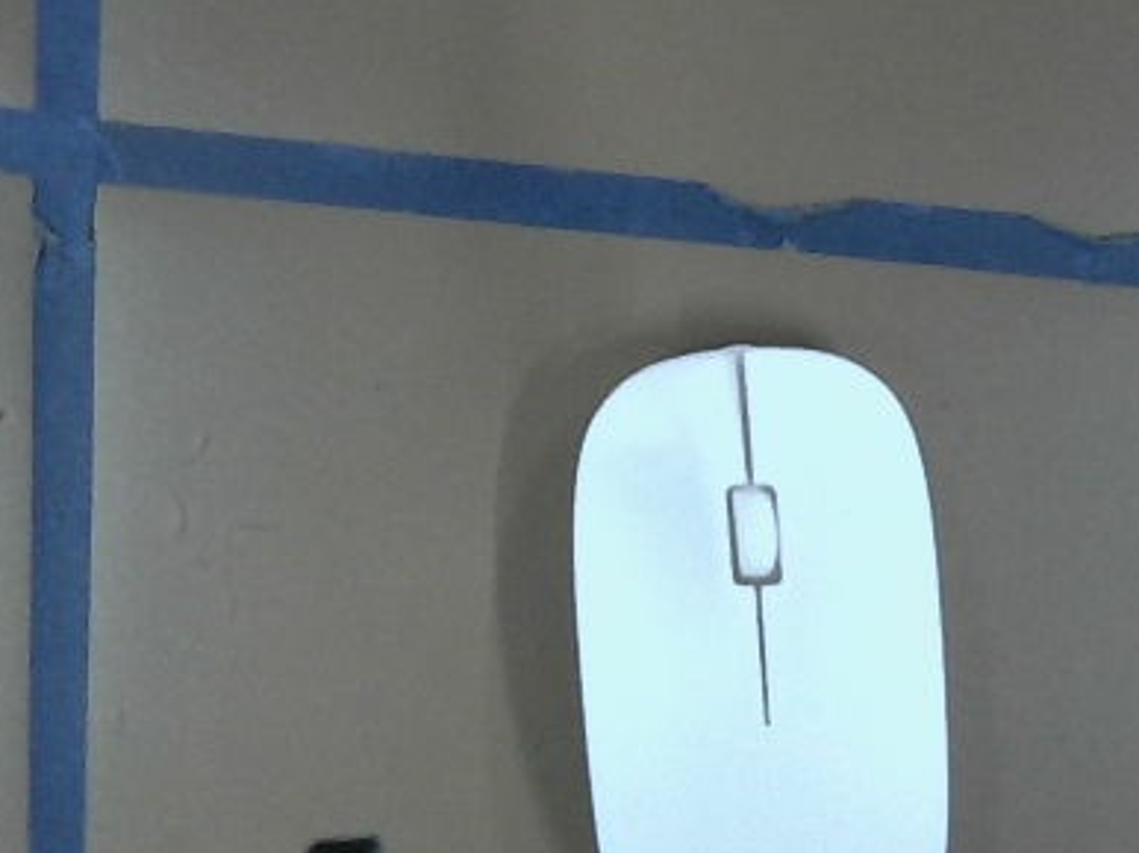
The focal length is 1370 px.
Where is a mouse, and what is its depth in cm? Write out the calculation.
Position in the image: (754, 516)
Edge pixels: (582, 674), (940, 652)
Span in pixels = sqrt((940 - 582)^2 + (674 - 652)^2) = 359 px
Physical span ≈ 5.6 cm
Depth = focal length * physical span / span in pixels = 1370 * 5.6 / 359 = 21.4 cm
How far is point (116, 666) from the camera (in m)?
0.24
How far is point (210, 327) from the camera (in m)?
0.22
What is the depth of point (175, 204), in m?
0.22
